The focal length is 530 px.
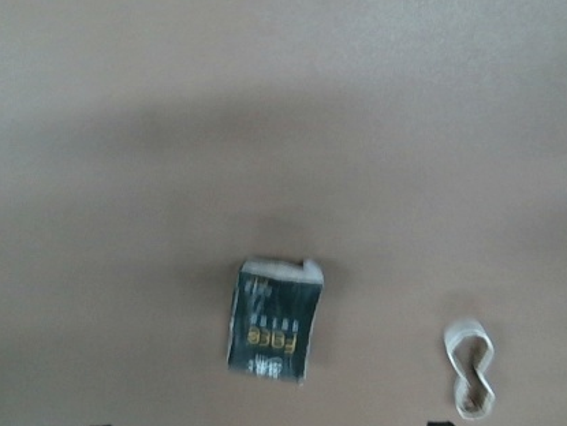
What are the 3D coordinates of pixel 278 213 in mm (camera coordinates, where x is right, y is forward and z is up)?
(-3, 351, -1)

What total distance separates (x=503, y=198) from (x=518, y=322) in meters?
0.090

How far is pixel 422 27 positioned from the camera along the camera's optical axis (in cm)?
31.3

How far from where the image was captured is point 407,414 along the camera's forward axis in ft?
1.248

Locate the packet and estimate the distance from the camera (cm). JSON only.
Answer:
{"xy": [273, 321], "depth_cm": 35.3}

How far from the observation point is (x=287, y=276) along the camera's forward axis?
13.73 inches

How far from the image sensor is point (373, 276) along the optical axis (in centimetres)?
35.6

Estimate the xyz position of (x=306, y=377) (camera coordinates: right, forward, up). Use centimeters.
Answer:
(1.7, 38.1, -12.1)

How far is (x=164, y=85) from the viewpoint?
337 millimetres

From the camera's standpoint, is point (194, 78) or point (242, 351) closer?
point (194, 78)

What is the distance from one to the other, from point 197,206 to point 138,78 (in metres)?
0.088

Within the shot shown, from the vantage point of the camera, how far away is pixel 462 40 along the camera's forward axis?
0.313 m

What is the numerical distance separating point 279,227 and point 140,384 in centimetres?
16.4

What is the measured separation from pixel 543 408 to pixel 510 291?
9.9cm

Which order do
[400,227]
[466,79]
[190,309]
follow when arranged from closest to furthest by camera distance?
[466,79] → [400,227] → [190,309]

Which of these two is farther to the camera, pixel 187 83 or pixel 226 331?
pixel 226 331

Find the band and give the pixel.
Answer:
(472, 369)

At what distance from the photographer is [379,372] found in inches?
14.73

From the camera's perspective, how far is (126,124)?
13.61 inches
